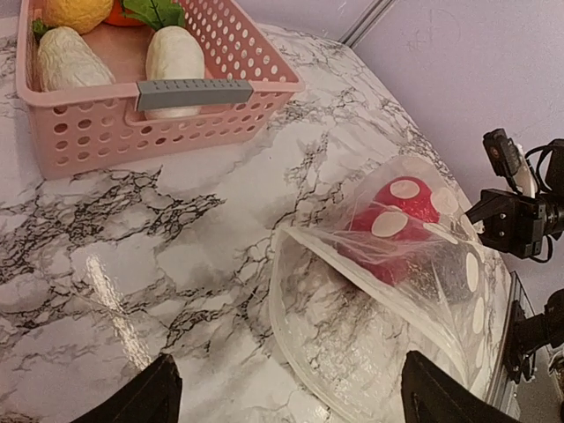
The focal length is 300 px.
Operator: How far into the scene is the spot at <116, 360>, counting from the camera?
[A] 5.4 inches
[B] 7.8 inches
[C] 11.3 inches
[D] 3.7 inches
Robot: A
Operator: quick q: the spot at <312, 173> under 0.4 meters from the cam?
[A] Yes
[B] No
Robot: A
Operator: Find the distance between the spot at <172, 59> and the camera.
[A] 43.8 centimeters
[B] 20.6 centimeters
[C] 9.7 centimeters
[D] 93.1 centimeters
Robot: B
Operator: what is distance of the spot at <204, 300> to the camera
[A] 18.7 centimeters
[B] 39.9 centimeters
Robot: A
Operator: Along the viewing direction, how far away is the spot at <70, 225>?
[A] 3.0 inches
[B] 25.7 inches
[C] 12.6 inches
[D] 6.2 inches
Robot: D
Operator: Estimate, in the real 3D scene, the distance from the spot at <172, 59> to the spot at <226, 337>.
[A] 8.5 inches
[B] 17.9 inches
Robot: A
